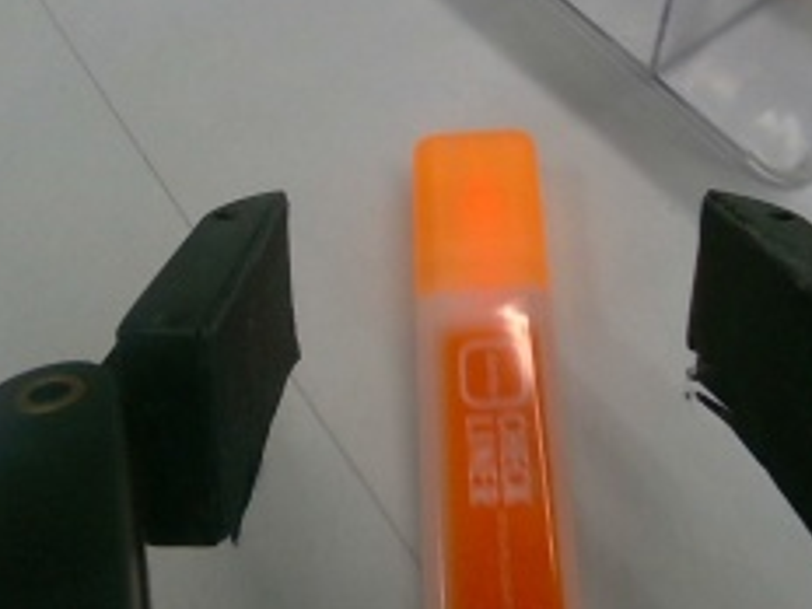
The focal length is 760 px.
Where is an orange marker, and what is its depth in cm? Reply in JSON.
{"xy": [495, 561], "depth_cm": 12.3}
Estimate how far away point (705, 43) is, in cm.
18.8
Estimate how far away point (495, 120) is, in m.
0.185
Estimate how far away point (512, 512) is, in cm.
12.6
